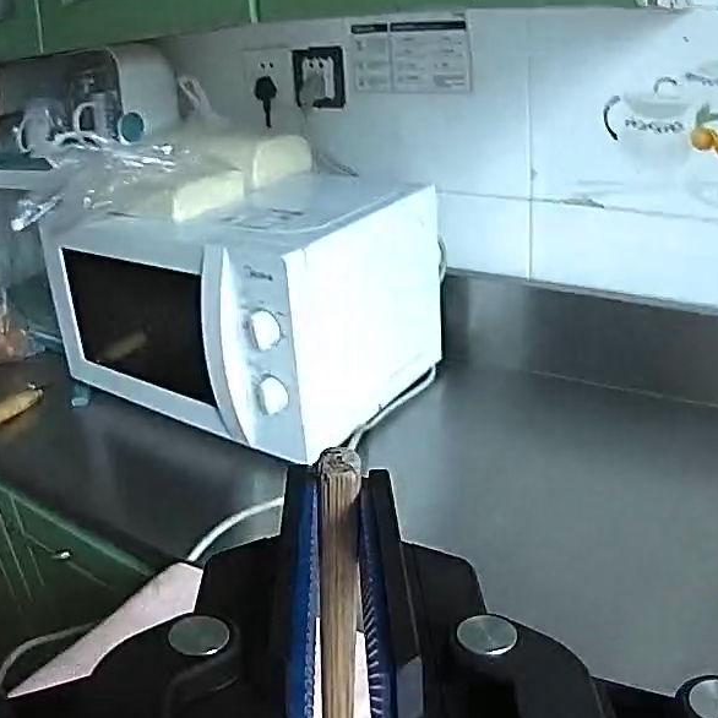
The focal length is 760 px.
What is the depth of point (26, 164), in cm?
109.9
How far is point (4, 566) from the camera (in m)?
1.002
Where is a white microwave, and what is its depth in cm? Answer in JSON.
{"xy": [271, 322], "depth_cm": 74.7}
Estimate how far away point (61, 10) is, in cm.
84.8
